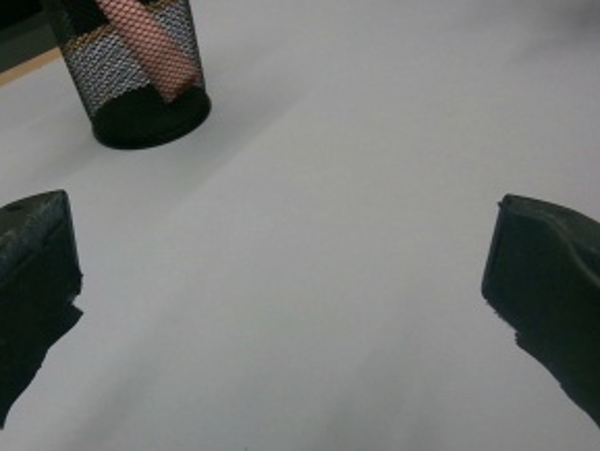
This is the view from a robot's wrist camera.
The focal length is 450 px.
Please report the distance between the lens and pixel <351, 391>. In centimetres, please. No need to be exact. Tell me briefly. In this image, the depth of pixel <351, 391> is roughly 15cm.
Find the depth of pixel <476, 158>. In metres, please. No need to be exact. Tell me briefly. Pixel <476, 158> has a depth from the camera of 0.24m.
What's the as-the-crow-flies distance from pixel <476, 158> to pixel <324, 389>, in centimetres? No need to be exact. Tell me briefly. Pixel <476, 158> and pixel <324, 389> sit about 15cm from each other.
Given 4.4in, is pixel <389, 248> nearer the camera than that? no
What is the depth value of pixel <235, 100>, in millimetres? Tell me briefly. The z-distance from the camera to pixel <235, 100> is 317mm.
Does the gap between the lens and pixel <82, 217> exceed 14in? no
